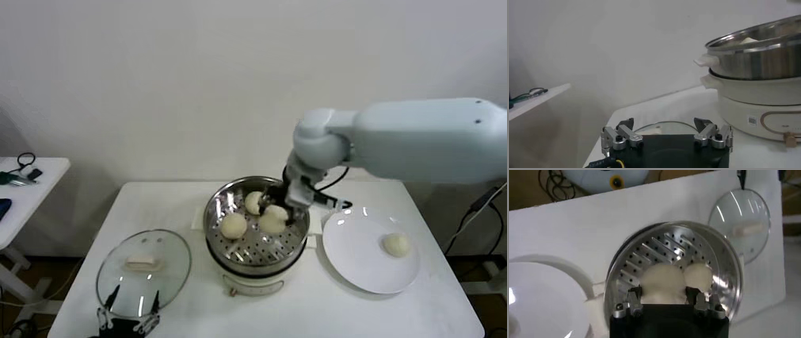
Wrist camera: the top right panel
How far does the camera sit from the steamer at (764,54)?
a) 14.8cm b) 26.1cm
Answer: b) 26.1cm
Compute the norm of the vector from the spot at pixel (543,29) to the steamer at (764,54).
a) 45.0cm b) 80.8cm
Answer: b) 80.8cm
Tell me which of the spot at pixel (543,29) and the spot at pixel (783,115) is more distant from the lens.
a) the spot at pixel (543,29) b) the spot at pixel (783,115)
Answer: a) the spot at pixel (543,29)
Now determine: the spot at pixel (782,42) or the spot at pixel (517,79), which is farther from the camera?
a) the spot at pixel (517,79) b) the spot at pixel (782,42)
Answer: a) the spot at pixel (517,79)
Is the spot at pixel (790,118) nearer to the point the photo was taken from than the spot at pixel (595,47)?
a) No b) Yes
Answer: b) Yes
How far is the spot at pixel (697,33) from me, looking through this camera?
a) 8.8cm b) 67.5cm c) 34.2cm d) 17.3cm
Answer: b) 67.5cm
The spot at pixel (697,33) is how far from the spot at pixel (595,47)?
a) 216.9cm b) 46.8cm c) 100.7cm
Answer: b) 46.8cm
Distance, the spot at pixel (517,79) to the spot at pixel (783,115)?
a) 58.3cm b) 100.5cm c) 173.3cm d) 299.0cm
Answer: b) 100.5cm
